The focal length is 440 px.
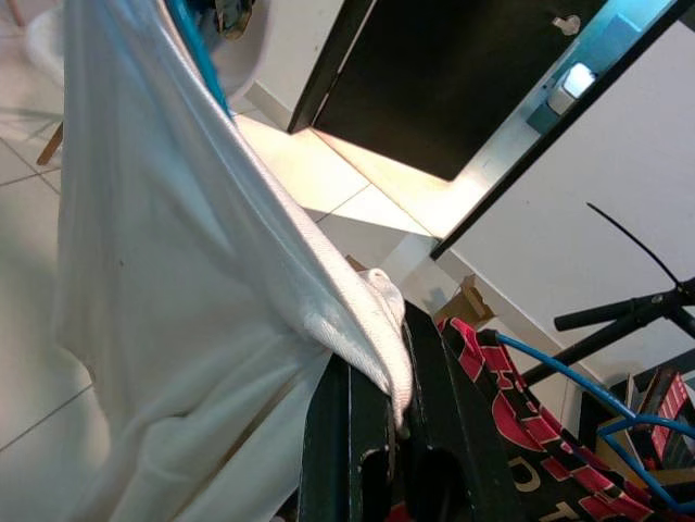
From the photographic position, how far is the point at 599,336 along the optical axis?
1.535 ft

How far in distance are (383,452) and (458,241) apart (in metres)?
1.537

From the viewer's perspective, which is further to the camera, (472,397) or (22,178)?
(22,178)

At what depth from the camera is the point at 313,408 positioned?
73 millimetres

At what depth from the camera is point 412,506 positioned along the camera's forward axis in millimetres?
70

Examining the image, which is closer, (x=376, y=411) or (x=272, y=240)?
(x=376, y=411)

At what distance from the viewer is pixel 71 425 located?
0.827 metres

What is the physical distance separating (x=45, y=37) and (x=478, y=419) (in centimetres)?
113.2

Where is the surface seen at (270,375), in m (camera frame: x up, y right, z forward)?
(-0.034, -0.021, 0.123)

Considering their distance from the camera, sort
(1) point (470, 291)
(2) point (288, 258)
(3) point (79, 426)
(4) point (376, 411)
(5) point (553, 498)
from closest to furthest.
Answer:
(4) point (376, 411) < (2) point (288, 258) < (5) point (553, 498) < (3) point (79, 426) < (1) point (470, 291)

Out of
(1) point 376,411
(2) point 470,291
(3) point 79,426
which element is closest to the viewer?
(1) point 376,411

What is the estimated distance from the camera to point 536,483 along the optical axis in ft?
1.122

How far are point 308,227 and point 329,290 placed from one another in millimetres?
16

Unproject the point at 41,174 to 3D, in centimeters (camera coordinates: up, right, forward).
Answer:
(20.5, -77.7, 111.6)

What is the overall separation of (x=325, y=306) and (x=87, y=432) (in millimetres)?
948

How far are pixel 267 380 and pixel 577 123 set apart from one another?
52.10 inches

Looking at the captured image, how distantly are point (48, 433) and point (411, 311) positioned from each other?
3.164ft

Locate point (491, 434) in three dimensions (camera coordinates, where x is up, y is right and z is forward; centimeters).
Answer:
(-2.9, 2.3, 7.0)

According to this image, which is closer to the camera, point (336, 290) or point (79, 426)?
point (336, 290)

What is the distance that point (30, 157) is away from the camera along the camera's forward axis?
113.3cm

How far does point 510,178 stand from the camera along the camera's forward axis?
1360 mm

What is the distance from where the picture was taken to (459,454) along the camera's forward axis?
66 millimetres

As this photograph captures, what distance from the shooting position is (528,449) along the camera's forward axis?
341 millimetres
